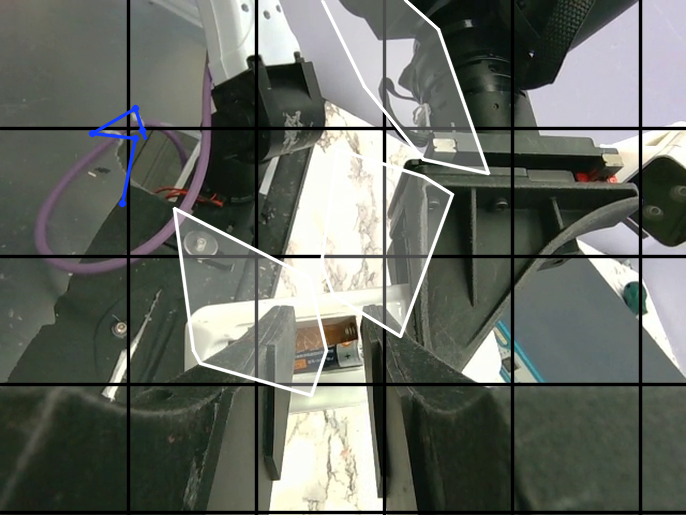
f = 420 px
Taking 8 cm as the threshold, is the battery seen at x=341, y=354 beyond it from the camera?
yes
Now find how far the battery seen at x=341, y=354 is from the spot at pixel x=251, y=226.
about 28.5 cm
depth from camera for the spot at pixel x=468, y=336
about 16.5 cm
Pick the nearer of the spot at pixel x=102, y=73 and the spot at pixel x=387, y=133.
the spot at pixel x=102, y=73
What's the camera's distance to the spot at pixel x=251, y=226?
about 42.9 cm
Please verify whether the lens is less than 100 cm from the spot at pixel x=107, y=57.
yes
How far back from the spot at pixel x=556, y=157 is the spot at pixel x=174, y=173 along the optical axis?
about 23.8 cm
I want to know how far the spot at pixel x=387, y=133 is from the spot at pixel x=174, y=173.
about 36.2 cm
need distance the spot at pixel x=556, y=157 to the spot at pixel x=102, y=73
about 45.8 cm
